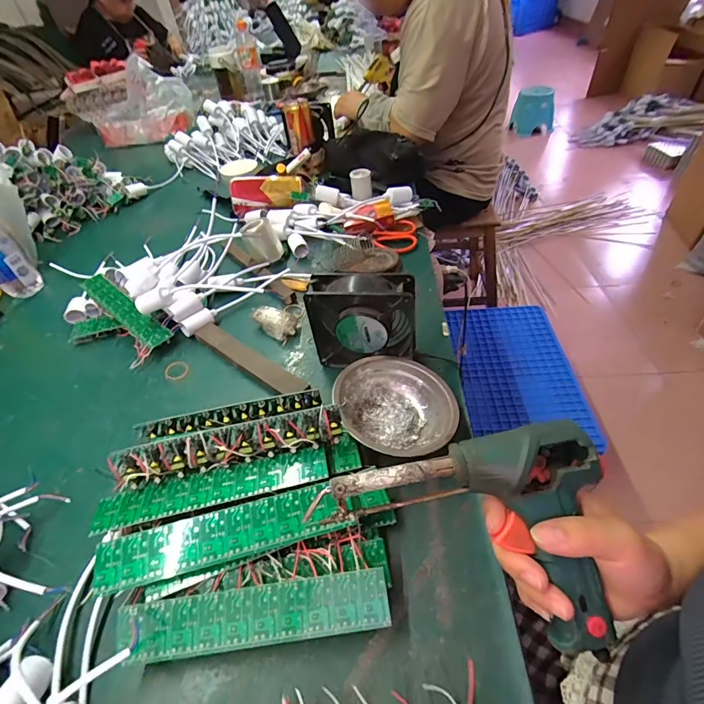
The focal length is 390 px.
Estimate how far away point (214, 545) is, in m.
0.312
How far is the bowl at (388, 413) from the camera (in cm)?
42.1
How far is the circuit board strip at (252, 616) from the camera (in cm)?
29.8
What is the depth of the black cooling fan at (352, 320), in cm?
46.6
